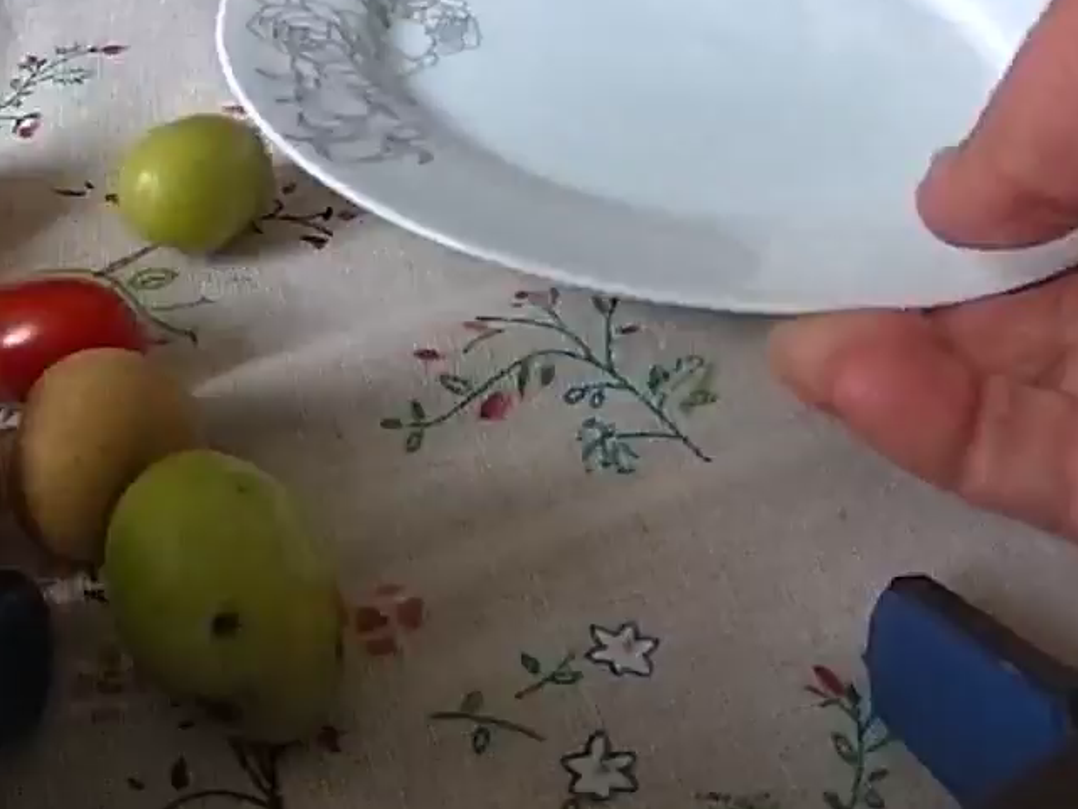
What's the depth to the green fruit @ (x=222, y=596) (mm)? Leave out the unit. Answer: 133
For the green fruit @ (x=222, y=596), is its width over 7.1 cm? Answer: No.
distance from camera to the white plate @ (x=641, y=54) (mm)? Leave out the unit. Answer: 262
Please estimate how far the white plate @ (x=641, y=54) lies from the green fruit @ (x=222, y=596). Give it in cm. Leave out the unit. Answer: 16.7
